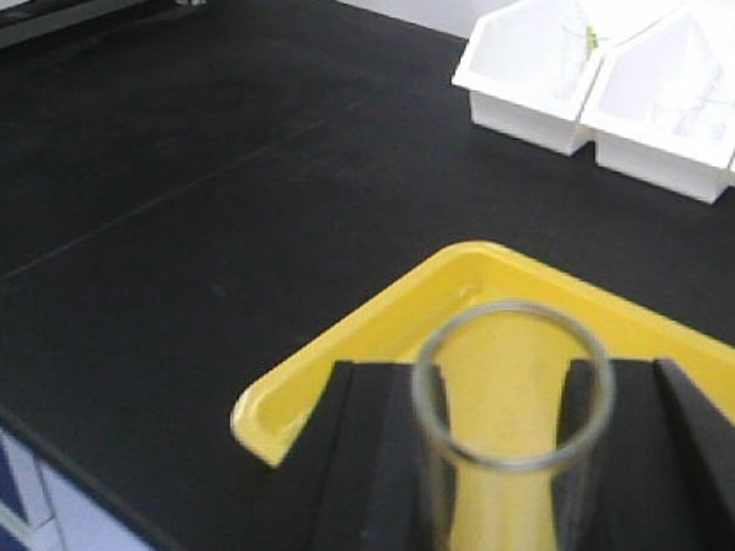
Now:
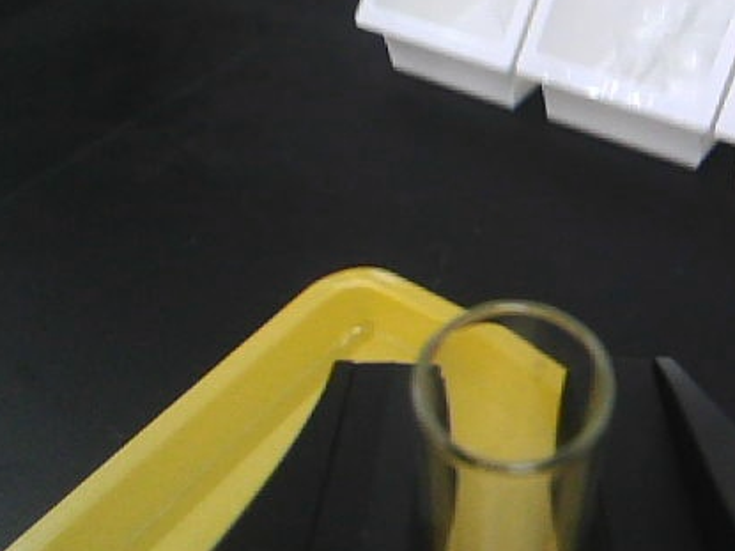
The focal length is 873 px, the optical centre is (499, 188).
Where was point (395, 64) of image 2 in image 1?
[475, 119]
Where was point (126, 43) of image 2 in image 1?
[255, 90]
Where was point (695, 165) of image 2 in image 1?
[711, 201]
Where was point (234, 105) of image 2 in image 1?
[350, 138]
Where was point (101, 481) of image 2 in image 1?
[312, 351]
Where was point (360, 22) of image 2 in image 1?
[456, 81]
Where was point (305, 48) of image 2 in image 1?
[400, 104]
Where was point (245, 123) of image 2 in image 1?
[361, 150]
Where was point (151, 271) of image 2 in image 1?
[306, 242]
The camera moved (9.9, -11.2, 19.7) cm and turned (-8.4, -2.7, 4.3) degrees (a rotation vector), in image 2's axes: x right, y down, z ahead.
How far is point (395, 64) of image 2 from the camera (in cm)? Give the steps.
Match in image 1: (475, 119)
Lens distortion: small
Corrected for the turn = (475, 119) rotated by (8.4, 2.7, -4.3) degrees = (506, -12)
Shift in x = 506 − 395 = 111 px
Pixels from centre = 506 − 499 = 7 px
Depth = (focal length × move right − pixels from centre × move ahead) / shift = (873 × 9.9 − 7 × 19.7) / 111 = (8642.7 − 137.9) / 111 = 8504.8 / 111 = 76.6 cm
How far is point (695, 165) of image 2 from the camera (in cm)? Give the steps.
Match in image 1: (711, 201)
Lens distortion: small
Corrected for the turn = (711, 201) rotated by (8.4, 2.7, -4.3) degrees = (753, 54)
Shift in y = 54 − 165 = -111 px
Pixels from centre = 54 − 188 = -134 px
Depth = (focal length × move down − pixels from centre × move ahead) / shift = (873 × (-11.2) − (-134) × 19.7) / (-111) = (-9777.6 − (-2639.8)) / (-111) = -7137.8 / (-111) = 64.3 cm
